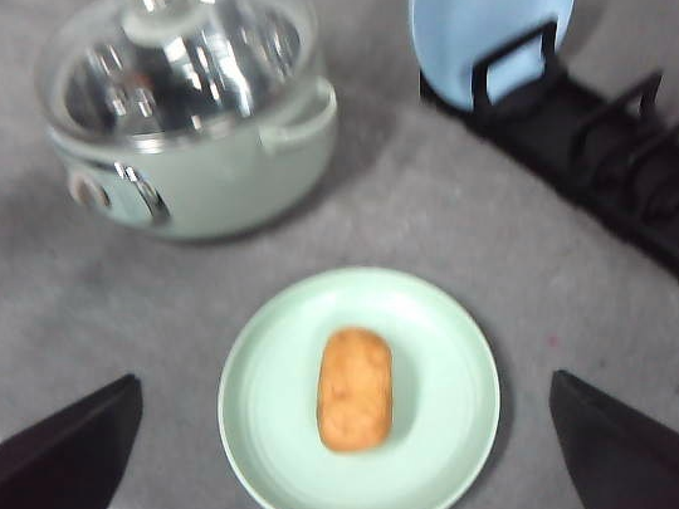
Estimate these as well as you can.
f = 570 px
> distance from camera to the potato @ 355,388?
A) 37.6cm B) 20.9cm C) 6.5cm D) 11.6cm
A) 37.6cm
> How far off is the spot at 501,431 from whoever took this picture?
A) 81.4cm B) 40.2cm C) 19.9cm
B) 40.2cm
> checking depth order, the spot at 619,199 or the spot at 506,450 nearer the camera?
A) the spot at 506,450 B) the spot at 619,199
A) the spot at 506,450
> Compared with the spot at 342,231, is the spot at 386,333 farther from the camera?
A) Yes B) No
B) No
